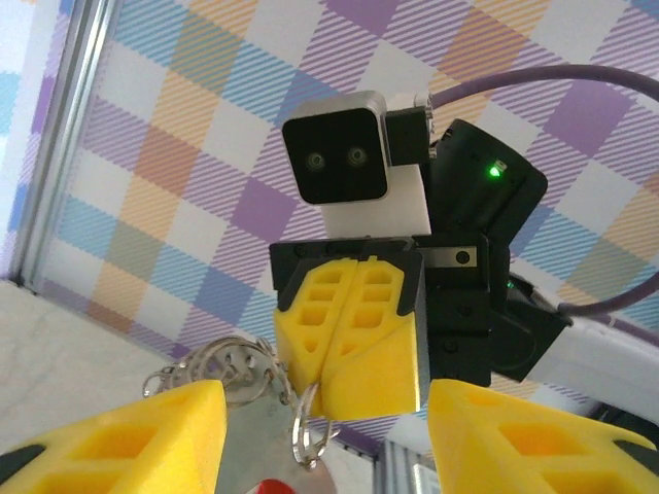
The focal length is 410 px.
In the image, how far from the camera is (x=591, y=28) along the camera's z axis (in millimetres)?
529

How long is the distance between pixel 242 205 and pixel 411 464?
22.28 inches

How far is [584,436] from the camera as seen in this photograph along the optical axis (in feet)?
0.213

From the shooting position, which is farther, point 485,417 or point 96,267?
point 96,267

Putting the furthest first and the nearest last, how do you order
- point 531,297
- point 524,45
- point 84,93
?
point 84,93
point 524,45
point 531,297

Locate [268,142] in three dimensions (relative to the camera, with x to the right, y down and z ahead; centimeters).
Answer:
(-8.5, -16.3, 62.1)

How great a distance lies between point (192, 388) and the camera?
8.4cm

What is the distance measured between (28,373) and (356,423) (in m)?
0.546

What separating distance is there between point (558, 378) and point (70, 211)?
74.4 centimetres

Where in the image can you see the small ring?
(304, 425)

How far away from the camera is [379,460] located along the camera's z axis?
2.445ft

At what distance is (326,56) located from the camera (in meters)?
0.572

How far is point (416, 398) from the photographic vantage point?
12.8 centimetres

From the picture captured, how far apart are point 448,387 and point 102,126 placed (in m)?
0.705

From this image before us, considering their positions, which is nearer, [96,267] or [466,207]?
[466,207]

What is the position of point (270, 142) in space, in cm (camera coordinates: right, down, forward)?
(-8.2, -16.2, 62.1)

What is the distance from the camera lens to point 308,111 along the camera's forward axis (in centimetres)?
16.8

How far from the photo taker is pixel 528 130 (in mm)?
578
